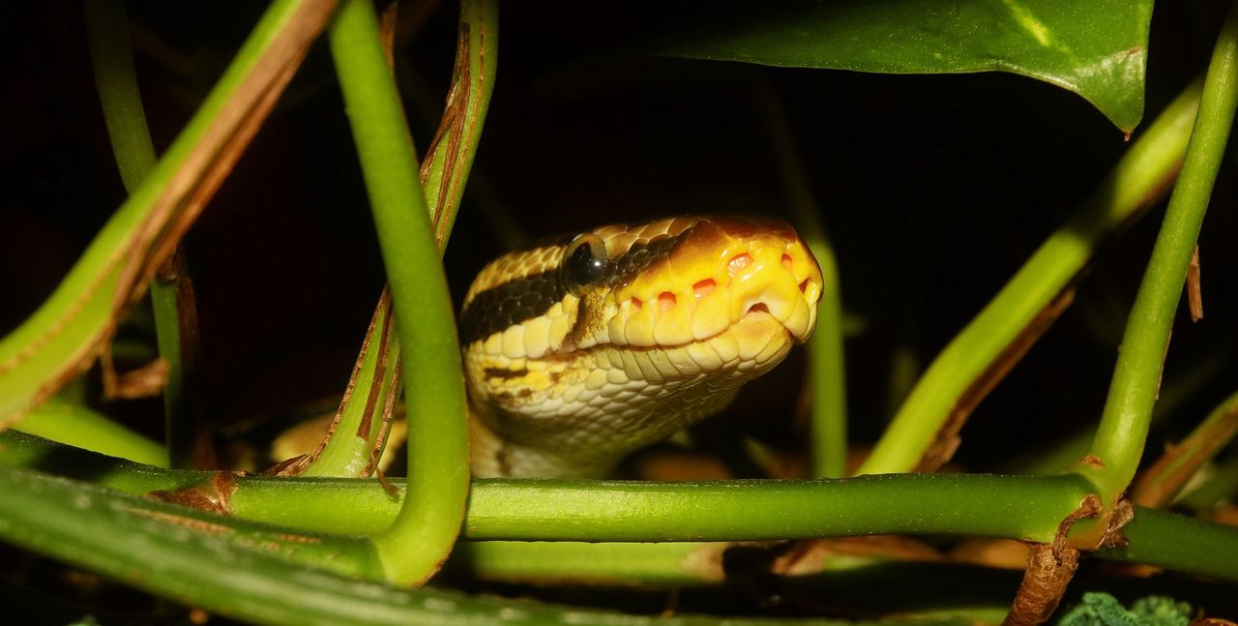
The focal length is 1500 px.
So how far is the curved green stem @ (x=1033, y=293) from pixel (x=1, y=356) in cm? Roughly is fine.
~12 cm
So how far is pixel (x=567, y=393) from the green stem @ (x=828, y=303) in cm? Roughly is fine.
~4 cm
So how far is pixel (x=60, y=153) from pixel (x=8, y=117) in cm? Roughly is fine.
~1 cm
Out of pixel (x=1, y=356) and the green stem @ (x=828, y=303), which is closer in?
pixel (x=1, y=356)
